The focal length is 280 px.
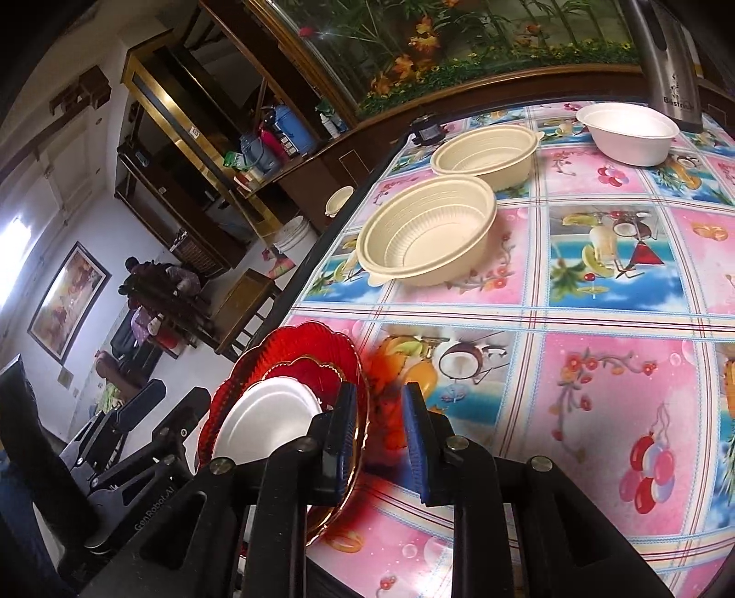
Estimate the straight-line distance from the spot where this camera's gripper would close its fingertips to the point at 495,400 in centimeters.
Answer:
8.7

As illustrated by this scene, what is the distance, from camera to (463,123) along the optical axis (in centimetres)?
49.2

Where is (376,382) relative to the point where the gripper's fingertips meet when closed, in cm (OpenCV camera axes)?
(0.0, 1.7, 9.7)

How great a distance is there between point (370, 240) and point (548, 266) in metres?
0.18

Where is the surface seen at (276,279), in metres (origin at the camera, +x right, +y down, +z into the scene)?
(-0.883, -0.332, 2.409)

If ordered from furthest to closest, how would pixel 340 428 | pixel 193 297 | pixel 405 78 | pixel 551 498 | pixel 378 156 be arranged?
pixel 193 297, pixel 378 156, pixel 405 78, pixel 340 428, pixel 551 498

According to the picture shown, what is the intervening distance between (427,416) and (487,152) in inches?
15.26

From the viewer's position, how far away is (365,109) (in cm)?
118.7

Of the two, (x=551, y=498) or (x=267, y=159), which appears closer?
(x=551, y=498)

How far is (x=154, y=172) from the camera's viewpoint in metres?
2.41

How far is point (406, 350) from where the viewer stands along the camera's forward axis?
23.0 centimetres

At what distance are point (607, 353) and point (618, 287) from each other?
0.06 m

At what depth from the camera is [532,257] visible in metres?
0.21

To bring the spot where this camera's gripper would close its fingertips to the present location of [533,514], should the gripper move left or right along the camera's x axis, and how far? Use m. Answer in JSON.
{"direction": "right", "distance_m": 0.039}

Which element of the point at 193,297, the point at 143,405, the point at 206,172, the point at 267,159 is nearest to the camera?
the point at 143,405

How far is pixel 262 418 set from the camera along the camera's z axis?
21.9 cm

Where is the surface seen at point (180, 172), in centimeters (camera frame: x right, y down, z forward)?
(-287.2, -211.9, 303.1)

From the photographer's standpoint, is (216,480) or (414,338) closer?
(216,480)

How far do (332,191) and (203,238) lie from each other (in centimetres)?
260.4

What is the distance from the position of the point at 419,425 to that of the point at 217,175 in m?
2.42

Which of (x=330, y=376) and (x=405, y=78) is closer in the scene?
(x=330, y=376)

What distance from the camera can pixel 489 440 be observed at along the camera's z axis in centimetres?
15.2

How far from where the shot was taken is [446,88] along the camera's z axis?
36.35 inches

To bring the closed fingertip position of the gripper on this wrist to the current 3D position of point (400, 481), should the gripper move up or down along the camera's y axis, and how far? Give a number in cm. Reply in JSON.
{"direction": "down", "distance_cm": 7.2}

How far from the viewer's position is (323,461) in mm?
77

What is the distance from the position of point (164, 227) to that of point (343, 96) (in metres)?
4.13

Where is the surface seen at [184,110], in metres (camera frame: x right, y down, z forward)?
(-1.380, -1.492, 1.271)
